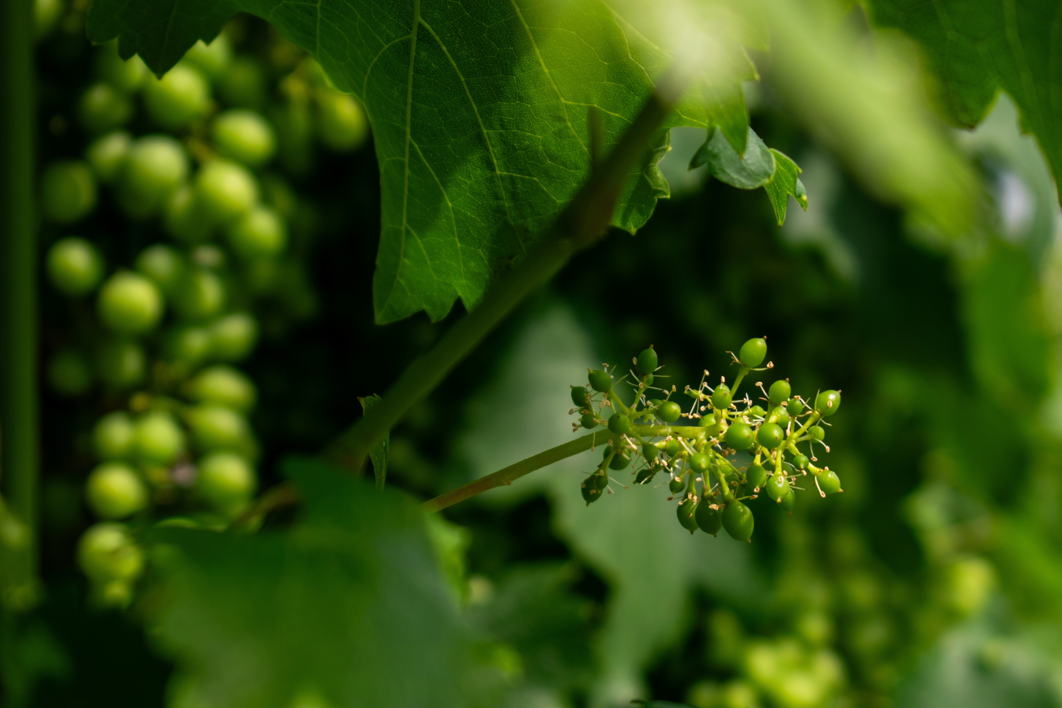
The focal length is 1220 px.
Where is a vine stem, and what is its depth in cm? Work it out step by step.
Position in the image: (519, 281)
Edges: (344, 466), (685, 77)
Size in the image = √((685 - 344)² + (466 - 77)²) = 517 px
True size ≈ 6.8 cm
Depth = focal length · true size / size in the image = 1220 · 6.8 / 517 = 16.0 cm
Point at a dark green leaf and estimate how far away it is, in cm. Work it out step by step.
Position in the image: (379, 447)
Edges: (370, 396), (382, 487)
Size in the image = √((382 - 370)² + (487 - 396)²) = 92 px
True size ≈ 1.3 cm
Depth = focal length · true size / size in the image = 1220 · 1.3 / 92 = 17.2 cm
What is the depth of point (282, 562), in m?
0.149
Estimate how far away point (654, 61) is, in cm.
19.1
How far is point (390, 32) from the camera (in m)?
0.202
